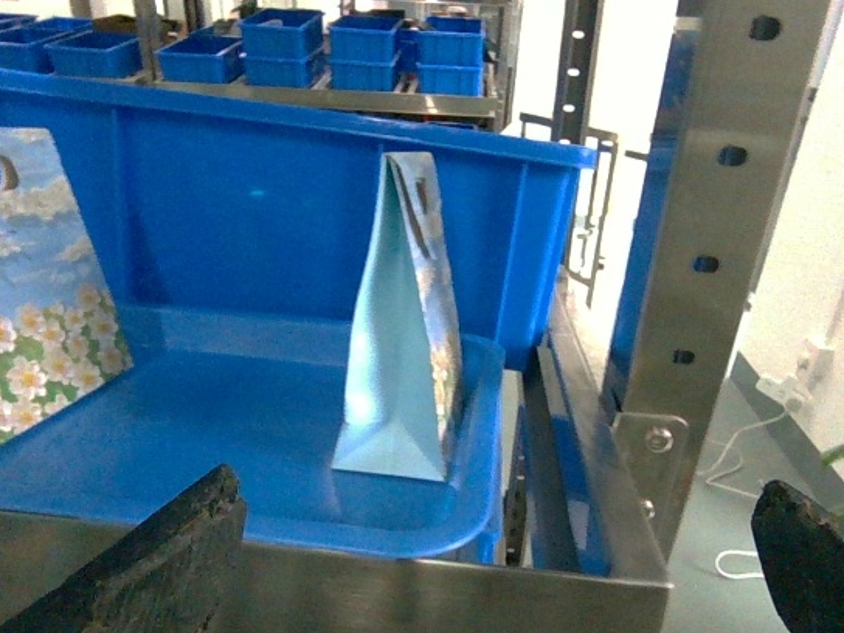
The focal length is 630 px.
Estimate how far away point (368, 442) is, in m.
0.309
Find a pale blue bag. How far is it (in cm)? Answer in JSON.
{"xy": [401, 335], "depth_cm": 29.6}
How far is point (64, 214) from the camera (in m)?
0.366
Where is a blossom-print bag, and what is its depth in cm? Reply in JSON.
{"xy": [11, 294], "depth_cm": 32.3}
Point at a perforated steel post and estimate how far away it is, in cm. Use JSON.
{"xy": [709, 194], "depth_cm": 27.2}
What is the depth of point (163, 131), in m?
0.422
